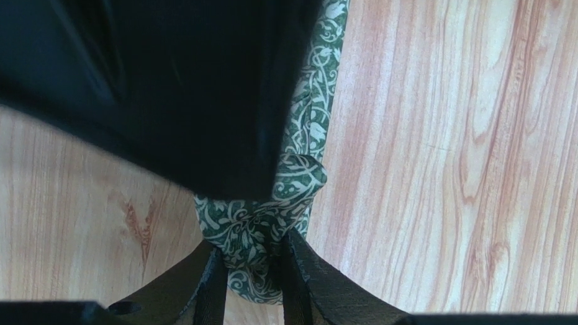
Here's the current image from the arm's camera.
(1) Where along the depth axis is the point at [346, 230], counting from the camera?
(A) 347 mm
(B) 746 mm
(C) 161 mm
(D) 75 mm
Solution: (C)
(2) What's the range from the camera to the point at [63, 235]?
(A) 255 mm
(B) 144 mm
Solution: (B)
(3) What's the camera's distance to the point at [397, 97]?
(A) 161 mm
(B) 277 mm
(C) 94 mm
(D) 476 mm
Solution: (A)
(4) what depth is the point at [14, 136] at
(A) 139 mm
(B) 72 mm
Solution: (A)
(5) distance from camera to the point at [554, 283]?
(A) 366 mm
(B) 41 mm
(C) 85 mm
(D) 177 mm
Solution: (D)
